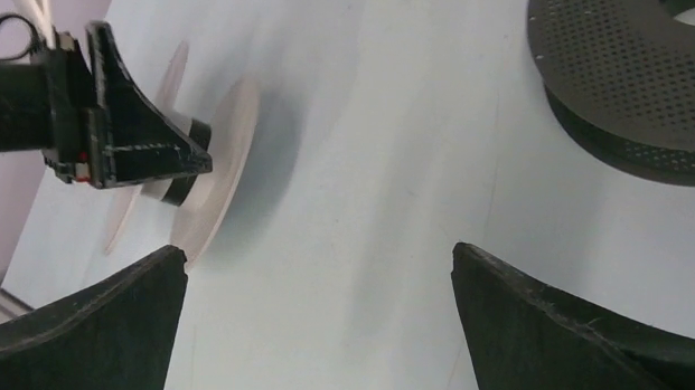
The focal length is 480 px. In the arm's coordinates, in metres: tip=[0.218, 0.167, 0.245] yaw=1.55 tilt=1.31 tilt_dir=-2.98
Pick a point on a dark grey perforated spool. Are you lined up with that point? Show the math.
Dark grey perforated spool: pixel (669, 89)
Where the gripper would land if lowered straight down: (504, 325)
Gap right in the picture ≈ 0.118 m
Gap up in the picture ≈ 0.109 m
Picture right, in the arm's axes = (cos(yaw), sin(yaw)) = (cos(1.55), sin(1.55)) = (0.021, 1.000)
Picture up, in the arm's axes = (-sin(yaw), cos(yaw)) = (-1.000, 0.021)
Move = gap right × picture right + gap up × picture up = 0.118 × (0.021, 1.000) + 0.109 × (-1.000, 0.021) = (-0.107, 0.120) m
Goal = tip + move = (0.218, 0.167) + (-0.107, 0.120) = (0.111, 0.287) m
Length of the move = √((-0.107)² + 0.120²) = 0.161 m
Lined up (within 0.02 m)? 0.161 ≥ 0.02, so no
